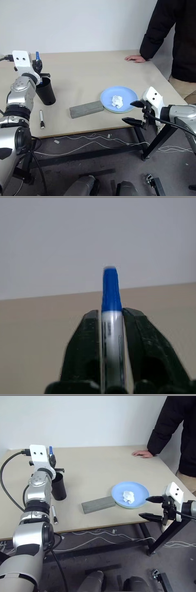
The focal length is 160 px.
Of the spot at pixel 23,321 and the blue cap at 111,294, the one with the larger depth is the spot at pixel 23,321.
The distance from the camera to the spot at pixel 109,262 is 53.8 cm.
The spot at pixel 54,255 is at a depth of 51.0 cm.
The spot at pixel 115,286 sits 11.4 cm from the camera.
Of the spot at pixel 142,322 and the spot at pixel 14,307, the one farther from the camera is the spot at pixel 14,307.
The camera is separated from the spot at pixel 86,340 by 7.1 cm.
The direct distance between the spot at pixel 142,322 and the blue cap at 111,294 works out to 3.4 cm.
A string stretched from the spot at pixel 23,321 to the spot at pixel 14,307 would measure 10.1 cm.
